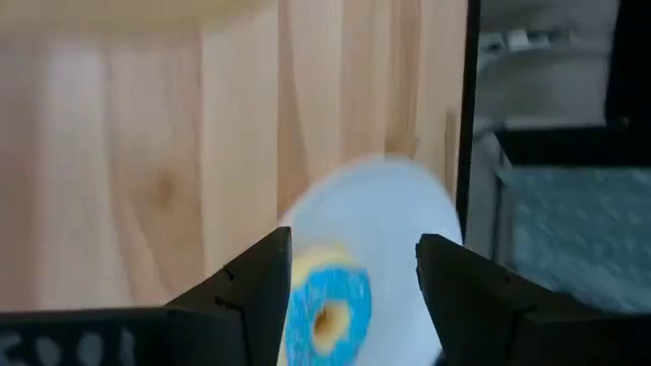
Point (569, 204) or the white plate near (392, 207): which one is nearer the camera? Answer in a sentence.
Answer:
Comparing how far point (569, 204) and the white plate near (392, 207) are from the camera, the nearer is the white plate near (392, 207).
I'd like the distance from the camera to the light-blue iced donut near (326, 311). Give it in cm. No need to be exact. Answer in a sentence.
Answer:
From the viewpoint of this photo, the light-blue iced donut near (326, 311) is 19 centimeters away.
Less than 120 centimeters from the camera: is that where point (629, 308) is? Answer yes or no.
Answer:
No.
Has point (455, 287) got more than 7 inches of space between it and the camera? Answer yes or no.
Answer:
No.
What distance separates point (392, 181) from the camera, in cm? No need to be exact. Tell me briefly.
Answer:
In camera coordinates, point (392, 181) has a depth of 24 centimeters.
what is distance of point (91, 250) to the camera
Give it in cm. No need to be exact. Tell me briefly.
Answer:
Measured from the camera, point (91, 250) is 15 centimeters away.
